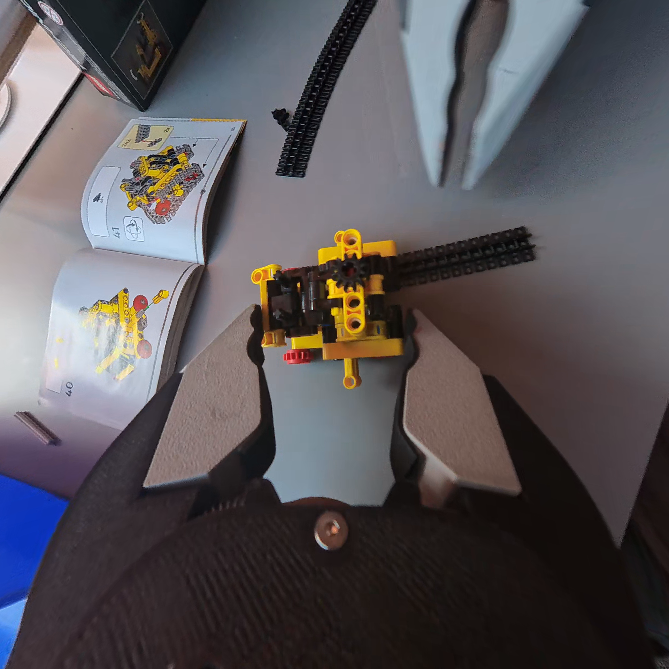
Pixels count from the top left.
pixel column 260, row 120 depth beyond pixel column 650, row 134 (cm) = 5.3
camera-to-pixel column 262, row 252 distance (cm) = 19.3
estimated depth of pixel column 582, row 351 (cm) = 14.8
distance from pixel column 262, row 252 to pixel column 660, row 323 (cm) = 22.8
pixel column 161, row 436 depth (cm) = 7.0
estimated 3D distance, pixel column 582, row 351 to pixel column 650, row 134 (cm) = 13.3
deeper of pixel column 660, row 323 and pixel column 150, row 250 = pixel column 150, row 250
